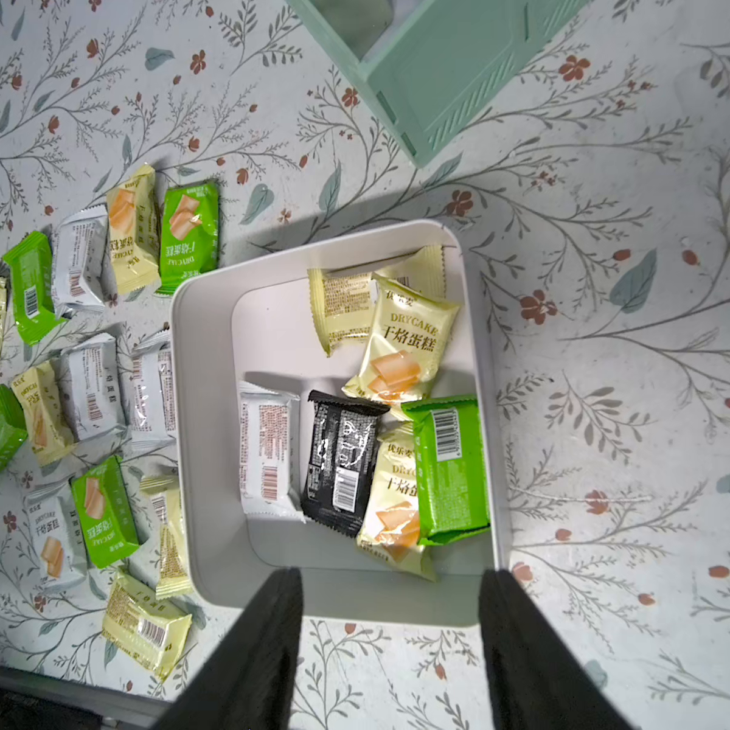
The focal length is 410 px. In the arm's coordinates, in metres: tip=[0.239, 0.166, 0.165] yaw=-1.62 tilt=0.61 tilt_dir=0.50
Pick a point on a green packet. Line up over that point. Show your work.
Green packet: pixel (451, 467)
Spot straight below the gripper: (482, 472)
Error right in the picture ≈ -0.015 m
Error up in the picture ≈ 0.002 m
Picture right, in the arm's axes = (cos(yaw), sin(yaw)) = (cos(-1.62), sin(-1.62)) = (-0.049, -0.999)
Picture up, in the arm's axes = (-sin(yaw), cos(yaw)) = (0.999, -0.049)
Move = error right · picture right + error up · picture up = -0.015 · (-0.049, -0.999) + 0.002 · (0.999, -0.049) = (0.003, 0.015) m
Target = tip + move = (0.239, 0.166) + (0.003, 0.015) = (0.242, 0.181) m
Length of the move = √(0.003² + 0.015²) = 0.015 m
Lined up to begin with (within 0.02 m)? 0.015 < 0.02, so yes
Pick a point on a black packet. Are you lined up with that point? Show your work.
Black packet: pixel (344, 467)
Spot straight below the gripper: (482, 472)
Error right in the picture ≈ -0.086 m
Error up in the picture ≈ -0.005 m
Picture right, in the arm's axes = (cos(yaw), sin(yaw)) = (cos(-1.62), sin(-1.62)) = (-0.049, -0.999)
Picture up, in the arm's axes = (-sin(yaw), cos(yaw)) = (0.999, -0.049)
Move = error right · picture right + error up · picture up = -0.086 · (-0.049, -0.999) + (-0.005) · (0.999, -0.049) = (-0.001, 0.086) m
Target = tip + move = (0.239, 0.166) + (-0.001, 0.086) = (0.238, 0.252) m
Length of the move = √((-0.001)² + 0.086²) = 0.086 m
Lined up (within 0.02 m)? 0.086 ≥ 0.02, so no
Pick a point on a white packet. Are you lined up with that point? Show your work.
White packet: pixel (267, 456)
Spot straight below the gripper: (482, 472)
Error right in the picture ≈ -0.145 m
Error up in the picture ≈ -0.003 m
Picture right, in the arm's axes = (cos(yaw), sin(yaw)) = (cos(-1.62), sin(-1.62)) = (-0.049, -0.999)
Picture up, in the arm's axes = (-sin(yaw), cos(yaw)) = (0.999, -0.049)
Move = error right · picture right + error up · picture up = -0.145 · (-0.049, -0.999) + (-0.003) · (0.999, -0.049) = (0.004, 0.145) m
Target = tip + move = (0.239, 0.166) + (0.004, 0.145) = (0.243, 0.311) m
Length of the move = √(0.004² + 0.145²) = 0.145 m
Lined up (within 0.02 m)? 0.145 ≥ 0.02, so no
